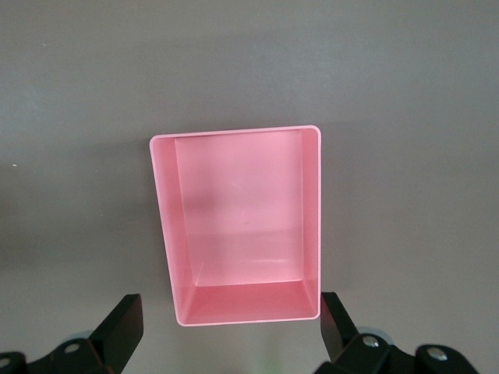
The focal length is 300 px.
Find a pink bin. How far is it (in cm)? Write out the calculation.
Position in the image: (312, 218)
Endpoints: (234, 131), (246, 321)
Size in pixels = √((246 - 234)² + (321 - 131)²) = 190 px
Real size ≈ 32.4 cm
Distance = focal length · real size / size in pixels = 300 · 32.4 / 190 = 51.2 cm
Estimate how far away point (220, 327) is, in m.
0.62
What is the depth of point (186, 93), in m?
0.50
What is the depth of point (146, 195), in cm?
54.7
